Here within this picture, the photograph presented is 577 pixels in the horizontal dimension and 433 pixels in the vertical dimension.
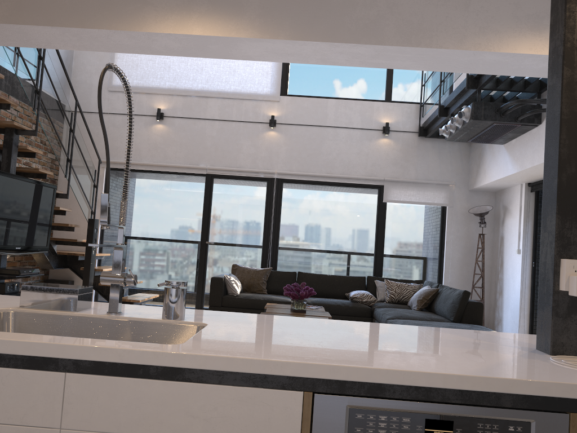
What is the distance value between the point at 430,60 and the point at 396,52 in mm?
238

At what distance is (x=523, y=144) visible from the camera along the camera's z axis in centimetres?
561

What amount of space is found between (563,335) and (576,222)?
13.7 inches

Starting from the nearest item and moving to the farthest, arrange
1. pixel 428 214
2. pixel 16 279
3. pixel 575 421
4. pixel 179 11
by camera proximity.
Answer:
pixel 575 421 < pixel 179 11 < pixel 16 279 < pixel 428 214

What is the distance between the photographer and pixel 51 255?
662 centimetres

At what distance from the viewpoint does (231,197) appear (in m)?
7.59

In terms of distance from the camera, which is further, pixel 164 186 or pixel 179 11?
pixel 164 186

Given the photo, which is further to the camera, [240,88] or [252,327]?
[240,88]

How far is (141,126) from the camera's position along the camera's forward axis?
7607 millimetres

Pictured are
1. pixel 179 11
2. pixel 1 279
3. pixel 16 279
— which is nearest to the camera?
pixel 179 11

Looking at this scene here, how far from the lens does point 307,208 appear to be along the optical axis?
7546mm

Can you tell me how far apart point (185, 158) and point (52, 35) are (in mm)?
4394

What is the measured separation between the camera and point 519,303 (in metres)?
6.33

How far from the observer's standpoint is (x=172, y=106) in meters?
7.61

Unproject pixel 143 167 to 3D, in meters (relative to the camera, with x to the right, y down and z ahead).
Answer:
(-2.19, -0.86, 7.56)

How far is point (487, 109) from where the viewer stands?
5.22 metres

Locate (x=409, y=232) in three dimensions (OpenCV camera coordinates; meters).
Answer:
(1.82, 0.12, 7.48)

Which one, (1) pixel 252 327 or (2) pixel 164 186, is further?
(2) pixel 164 186

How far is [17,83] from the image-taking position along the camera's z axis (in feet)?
20.9

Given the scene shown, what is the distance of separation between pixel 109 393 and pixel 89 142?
23.3 feet

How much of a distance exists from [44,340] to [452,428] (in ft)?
3.30

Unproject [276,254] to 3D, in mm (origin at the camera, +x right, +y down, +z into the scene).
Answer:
(-182, 456, 7504)

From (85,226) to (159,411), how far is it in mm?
6931
